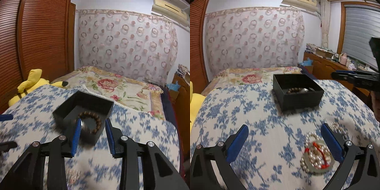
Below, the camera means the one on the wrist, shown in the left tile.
What's the distance from my viewpoint to the spot at pixel (x=131, y=66)?
(a) 5.86 m (b) 3.24 m (c) 1.80 m

c

Give me the difference in range between the spot at pixel (x=118, y=86) and the spot at pixel (x=98, y=160), the first being farther.
(a) 0.61 m (b) 1.30 m (c) 0.89 m (d) 0.41 m

c

Tell which is farther away: the spot at pixel (x=23, y=139) or the spot at pixel (x=95, y=31).
(a) the spot at pixel (x=95, y=31) (b) the spot at pixel (x=23, y=139)

a

Measure the spot at pixel (x=131, y=66) to the spot at pixel (x=95, y=31), straight line.
(a) 1.15 m (b) 0.57 m

a

I'd like the distance from the camera to the spot at pixel (x=160, y=144).
(a) 0.19 m (b) 0.13 m (c) 0.09 m (d) 0.06 m

a

What depth would a depth sensor at the camera report for the spot at pixel (x=95, y=149)?
(a) 0.19 m (b) 0.28 m (c) 0.40 m (d) 0.13 m

a

